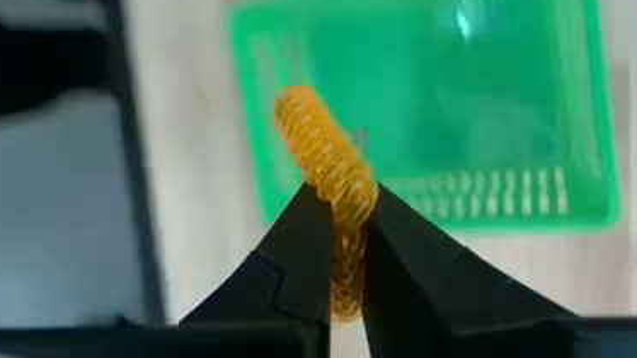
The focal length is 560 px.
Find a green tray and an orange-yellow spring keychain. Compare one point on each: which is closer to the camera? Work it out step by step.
Green tray: at (447, 50), depth ≈ 27.1 cm
Orange-yellow spring keychain: at (326, 154), depth ≈ 10.0 cm
Comparison: 10.0 < 27.1
Closer to the camera: orange-yellow spring keychain
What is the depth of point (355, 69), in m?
0.292
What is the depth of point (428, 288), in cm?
6.5
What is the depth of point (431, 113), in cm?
28.1
